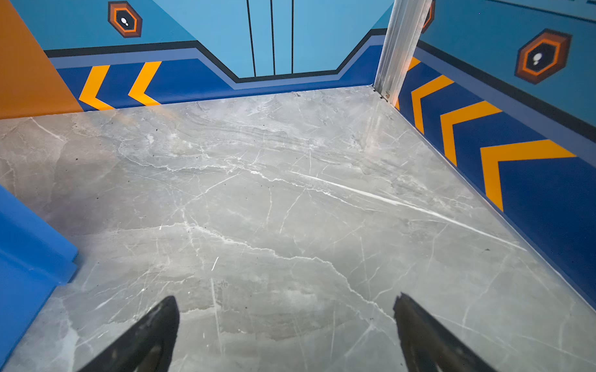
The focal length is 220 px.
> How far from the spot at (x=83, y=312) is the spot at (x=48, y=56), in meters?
0.402
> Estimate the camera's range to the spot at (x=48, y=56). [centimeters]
32.1
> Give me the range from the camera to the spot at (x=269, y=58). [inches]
15.6
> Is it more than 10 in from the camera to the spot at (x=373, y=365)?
No.
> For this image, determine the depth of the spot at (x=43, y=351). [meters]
0.144
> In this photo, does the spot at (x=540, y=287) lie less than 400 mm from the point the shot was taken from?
Yes.
